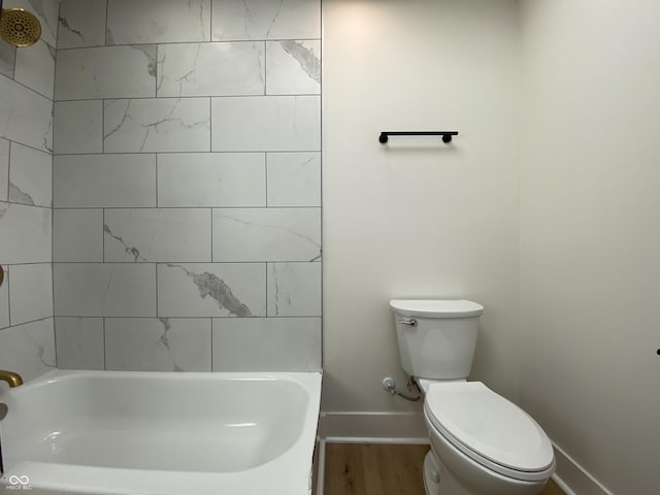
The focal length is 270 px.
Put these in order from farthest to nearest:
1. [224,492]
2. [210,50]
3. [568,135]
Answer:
[210,50] > [568,135] > [224,492]

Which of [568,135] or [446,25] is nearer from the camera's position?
[568,135]

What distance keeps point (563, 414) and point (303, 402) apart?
1108mm

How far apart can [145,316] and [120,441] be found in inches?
21.6

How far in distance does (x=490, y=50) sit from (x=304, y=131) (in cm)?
103

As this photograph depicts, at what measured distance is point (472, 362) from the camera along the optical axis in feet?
4.62

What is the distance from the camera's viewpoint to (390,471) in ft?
4.01

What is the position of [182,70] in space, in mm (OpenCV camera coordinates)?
(-725, -867, 1319)

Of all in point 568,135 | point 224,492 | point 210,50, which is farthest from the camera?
point 210,50

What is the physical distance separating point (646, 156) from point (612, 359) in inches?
27.3

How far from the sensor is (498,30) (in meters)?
1.36

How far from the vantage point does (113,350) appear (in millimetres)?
1344

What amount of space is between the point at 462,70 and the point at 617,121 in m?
0.71

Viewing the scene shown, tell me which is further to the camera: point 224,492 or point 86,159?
point 86,159

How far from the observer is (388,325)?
4.57 ft

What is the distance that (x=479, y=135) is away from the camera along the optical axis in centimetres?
137

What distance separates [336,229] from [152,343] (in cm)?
108

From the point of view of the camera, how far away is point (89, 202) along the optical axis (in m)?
1.33

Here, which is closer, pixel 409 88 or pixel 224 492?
pixel 224 492

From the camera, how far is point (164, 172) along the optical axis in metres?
1.32

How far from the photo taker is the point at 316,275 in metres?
1.34

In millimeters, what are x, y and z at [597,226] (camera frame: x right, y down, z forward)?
(996, -79, 1002)

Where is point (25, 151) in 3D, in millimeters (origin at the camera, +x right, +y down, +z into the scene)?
(-1361, -430, 1202)
